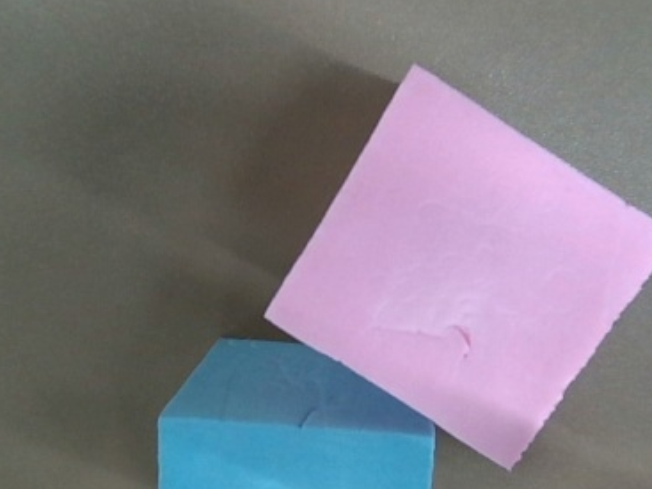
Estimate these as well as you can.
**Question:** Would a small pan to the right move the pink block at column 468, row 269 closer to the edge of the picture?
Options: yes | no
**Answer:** no

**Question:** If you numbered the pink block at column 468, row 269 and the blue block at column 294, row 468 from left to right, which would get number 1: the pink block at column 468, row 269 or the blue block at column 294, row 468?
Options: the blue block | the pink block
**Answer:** the blue block

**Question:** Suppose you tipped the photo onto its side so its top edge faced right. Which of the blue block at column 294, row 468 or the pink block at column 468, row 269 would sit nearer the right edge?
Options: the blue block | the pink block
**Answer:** the pink block

